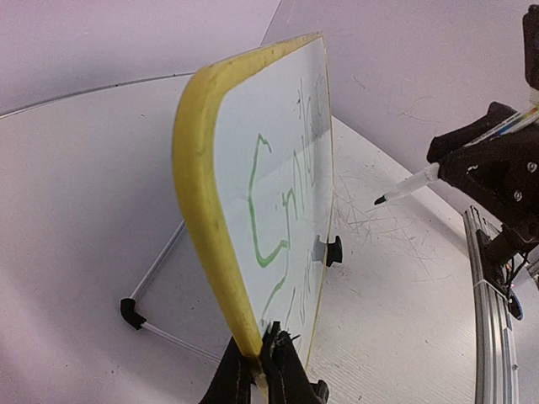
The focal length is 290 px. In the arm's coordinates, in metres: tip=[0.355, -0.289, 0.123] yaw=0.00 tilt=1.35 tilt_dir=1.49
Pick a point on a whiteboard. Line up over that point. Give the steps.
Whiteboard: pixel (274, 164)
Going straight down, the gripper lands at: (263, 342)
Error right in the picture ≈ -0.014 m (measured parallel to the ground, though from here the point appears right of the landing spot)
Error up in the picture ≈ 0.042 m
Picture right, in the arm's axes = (cos(yaw), sin(yaw)) = (cos(0.00), sin(0.00)) = (1.000, 0.000)
Picture up, in the arm's axes = (-sin(yaw), cos(yaw)) = (0.000, 1.000)
Move = error right × picture right + error up × picture up = -0.014 × (1.000, 0.000) + 0.042 × (0.000, 1.000) = (-0.014, 0.042) m
Target = tip + move = (0.355, -0.289) + (-0.014, 0.042) = (0.341, -0.247) m
Length of the move = √((-0.014)² + 0.042²) = 0.044 m
Already lined up (within 0.02 m)? 0.044 ≥ 0.02, so no
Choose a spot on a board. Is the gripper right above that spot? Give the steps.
Board: pixel (253, 142)
Going straight down, the gripper lands at: (263, 342)
Error right in the picture ≈ -0.025 m
Error up in the picture ≈ 0.029 m
Picture right, in the arm's axes = (cos(yaw), sin(yaw)) = (cos(0.00), sin(0.00)) = (1.000, 0.000)
Picture up, in the arm's axes = (-sin(yaw), cos(yaw)) = (0.000, 1.000)
Move = error right × picture right + error up × picture up = -0.025 × (1.000, 0.000) + 0.029 × (0.000, 1.000) = (-0.025, 0.029) m
Target = tip + move = (0.355, -0.289) + (-0.025, 0.029) = (0.330, -0.260) m
Length of the move = √((-0.025)² + 0.029²) = 0.038 m
Lined up (within 0.02 m)? 0.038 ≥ 0.02, so no
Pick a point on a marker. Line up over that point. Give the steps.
Marker: pixel (427, 176)
Going straight down, the gripper lands at: (263, 342)
Error right in the picture ≈ 0.080 m
Error up in the picture ≈ 0.080 m
Picture right, in the arm's axes = (cos(yaw), sin(yaw)) = (cos(0.00), sin(0.00)) = (1.000, 0.000)
Picture up, in the arm's axes = (-sin(yaw), cos(yaw)) = (0.000, 1.000)
Move = error right × picture right + error up × picture up = 0.080 × (1.000, 0.000) + 0.080 × (0.000, 1.000) = (0.080, 0.080) m
Target = tip + move = (0.355, -0.289) + (0.080, 0.080) = (0.435, -0.209) m
Length of the move = √(0.080² + 0.080²) = 0.113 m
Already lined up (within 0.02 m)? 0.113 ≥ 0.02, so no
